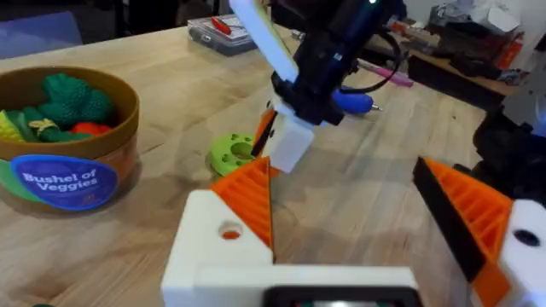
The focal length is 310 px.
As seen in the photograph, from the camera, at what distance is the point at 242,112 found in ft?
1.761

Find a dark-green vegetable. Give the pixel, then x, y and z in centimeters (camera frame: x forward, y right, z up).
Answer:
(73,97), at (30.8, -19.5, 5.9)

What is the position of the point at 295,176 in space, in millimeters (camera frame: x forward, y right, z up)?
(437, 35, -27)

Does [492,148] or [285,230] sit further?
[492,148]

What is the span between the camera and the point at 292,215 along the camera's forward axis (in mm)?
377

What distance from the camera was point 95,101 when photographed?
1.057 ft

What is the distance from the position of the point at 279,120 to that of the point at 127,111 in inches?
6.56

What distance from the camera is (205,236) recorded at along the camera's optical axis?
106mm

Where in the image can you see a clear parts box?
[223, 42]

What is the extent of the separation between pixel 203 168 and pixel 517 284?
1.149ft

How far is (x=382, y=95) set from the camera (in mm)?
752

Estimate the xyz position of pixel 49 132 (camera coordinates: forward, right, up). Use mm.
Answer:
(283, -201, 22)

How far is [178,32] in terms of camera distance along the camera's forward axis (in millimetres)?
762

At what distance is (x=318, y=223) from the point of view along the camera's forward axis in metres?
0.376

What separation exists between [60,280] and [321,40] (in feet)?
0.996

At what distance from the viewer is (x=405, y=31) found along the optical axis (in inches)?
69.75

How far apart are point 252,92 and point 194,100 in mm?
125

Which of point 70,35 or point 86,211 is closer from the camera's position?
point 86,211

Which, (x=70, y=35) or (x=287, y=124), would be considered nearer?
(x=287, y=124)
